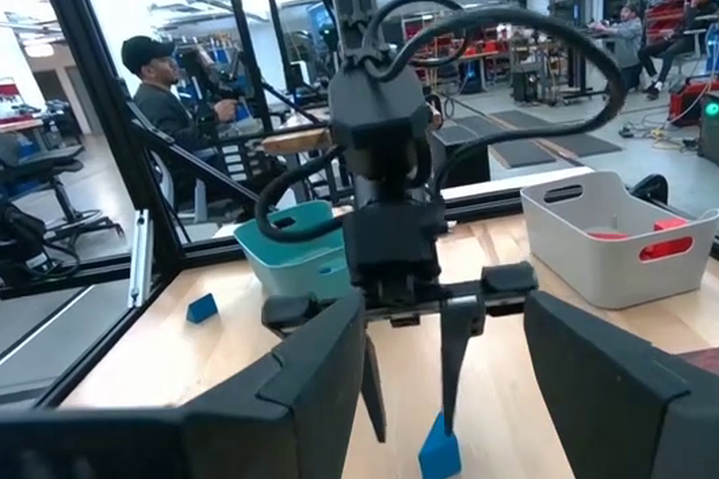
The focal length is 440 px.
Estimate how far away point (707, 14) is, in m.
4.494
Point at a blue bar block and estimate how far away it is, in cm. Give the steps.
Location: (440, 451)
Endpoints: (421, 449), (457, 444)
Size in pixels = sqrt((457 - 421)^2 + (449 - 444)^2) = 36 px
Physical size ≈ 2.4 cm
Distance from the camera = focal length * physical size / size in pixels = 440 * 2.4 / 36 = 29.3 cm
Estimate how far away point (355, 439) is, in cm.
33.9
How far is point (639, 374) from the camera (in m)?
0.064
